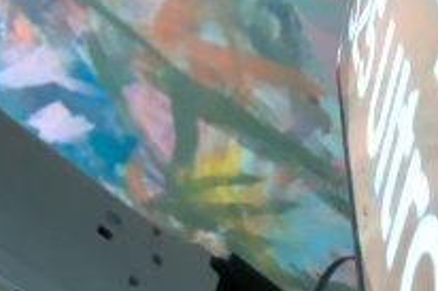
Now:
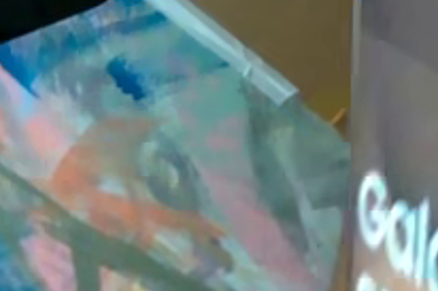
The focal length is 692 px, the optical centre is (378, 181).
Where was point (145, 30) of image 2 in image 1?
out of view
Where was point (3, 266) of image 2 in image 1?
[106, 113]
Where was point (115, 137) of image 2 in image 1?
out of view
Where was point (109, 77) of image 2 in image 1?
out of view
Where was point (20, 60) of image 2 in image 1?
out of view
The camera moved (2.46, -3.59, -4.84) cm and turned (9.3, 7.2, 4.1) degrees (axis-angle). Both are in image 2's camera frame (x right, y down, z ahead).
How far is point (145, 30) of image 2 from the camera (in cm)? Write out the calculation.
Same point in image 1: out of view, so can't triangulate
Depth ≈ 86.2 cm
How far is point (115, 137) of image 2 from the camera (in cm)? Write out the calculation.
Same point in image 1: out of view, so can't triangulate
Depth ≈ 98.3 cm
